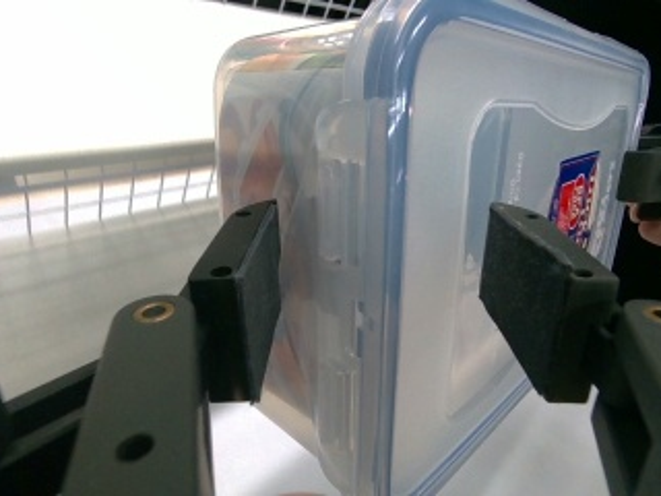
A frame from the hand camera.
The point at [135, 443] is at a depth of 5.4cm.
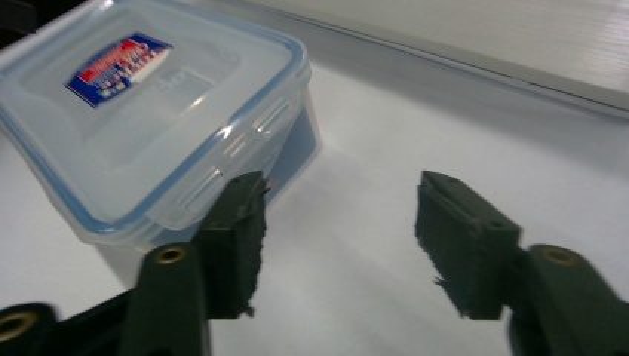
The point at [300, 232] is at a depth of 18.0cm.
